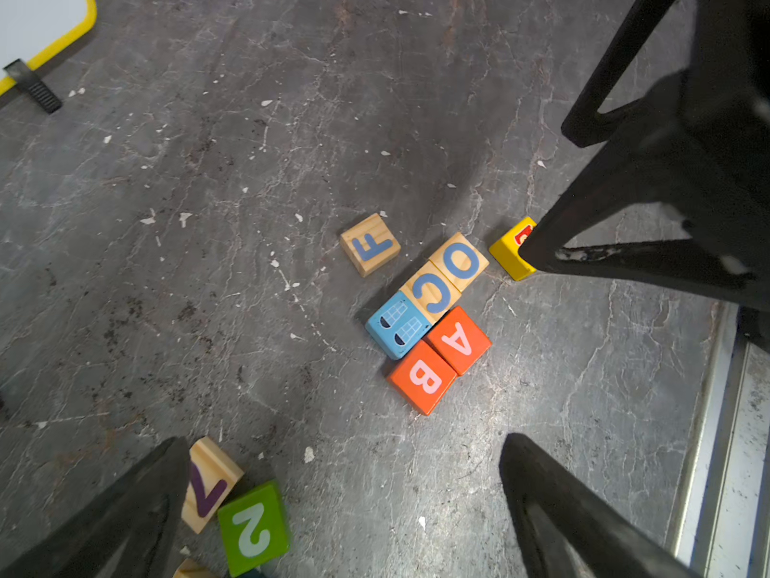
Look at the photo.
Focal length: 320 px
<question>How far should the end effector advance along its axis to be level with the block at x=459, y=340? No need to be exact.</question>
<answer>10 centimeters</answer>
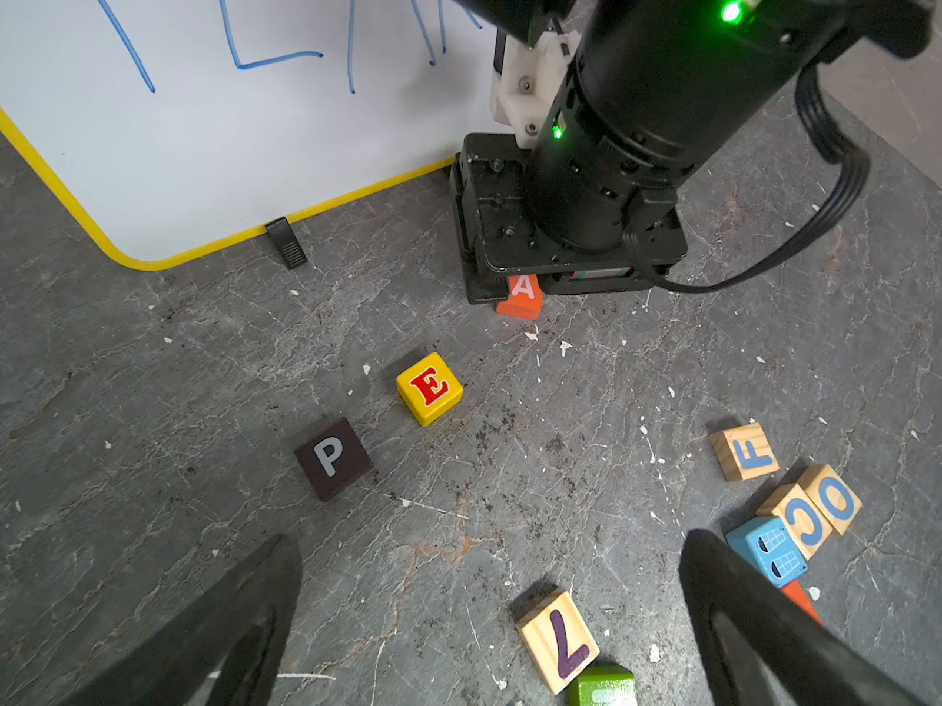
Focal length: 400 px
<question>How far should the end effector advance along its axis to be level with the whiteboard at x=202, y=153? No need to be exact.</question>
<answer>17 centimeters</answer>
